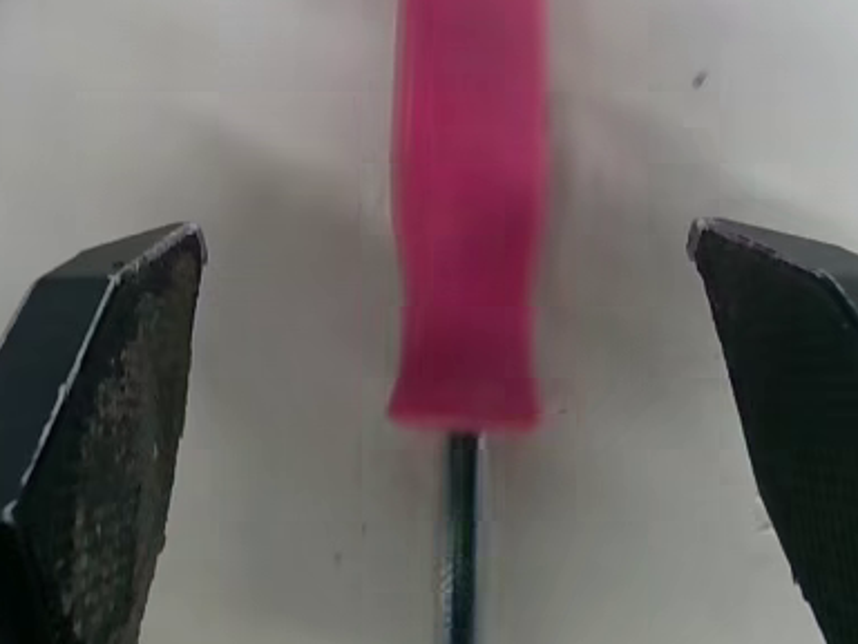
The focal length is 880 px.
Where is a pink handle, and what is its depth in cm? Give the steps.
Pixel: (470, 108)
Edge pixels: (395, 117), (549, 122)
Apparent size = √((549 - 395)² + (122 - 117)²) = 154 px
True size ≈ 1.9 cm
Distance = focal length · true size / apparent size = 880 · 1.9 / 154 = 10.9 cm
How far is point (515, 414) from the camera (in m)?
0.097
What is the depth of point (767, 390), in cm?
8.2
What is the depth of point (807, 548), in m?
0.074
